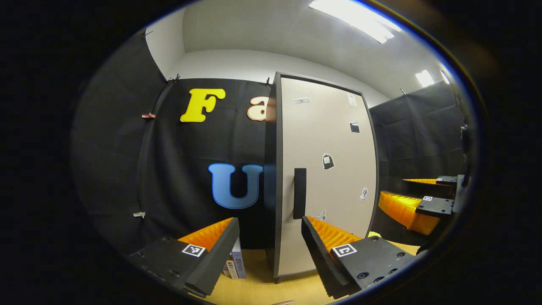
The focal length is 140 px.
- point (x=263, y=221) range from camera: 28.0 inches
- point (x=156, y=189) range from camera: 22.9 inches
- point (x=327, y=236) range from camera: 3.6 inches
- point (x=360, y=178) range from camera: 14.1 inches
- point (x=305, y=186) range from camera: 12.2 inches
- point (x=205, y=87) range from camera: 32.3 inches
